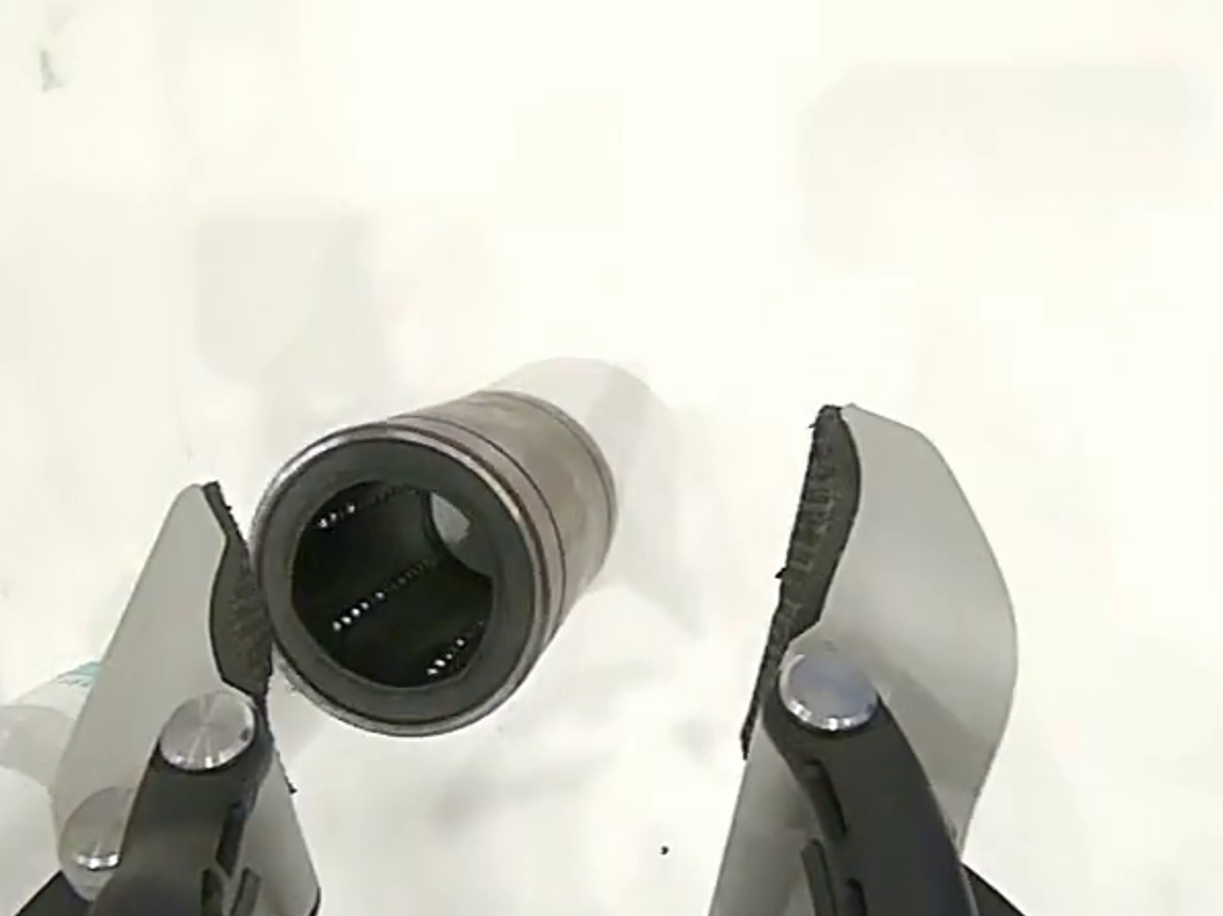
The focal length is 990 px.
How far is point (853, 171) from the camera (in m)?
0.199
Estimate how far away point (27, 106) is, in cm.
23.1
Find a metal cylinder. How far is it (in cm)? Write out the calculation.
Position in the image: (499, 501)
Opposite edges: (403, 414), (488, 711)
Apparent span = √((488 − 403)² + (711 − 414)²) = 309 px
Actual span ≈ 4.8 cm
Distance = focal length × actual span / apparent span = 990 × 4.8 / 309 = 15.4 cm
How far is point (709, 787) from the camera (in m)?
0.224
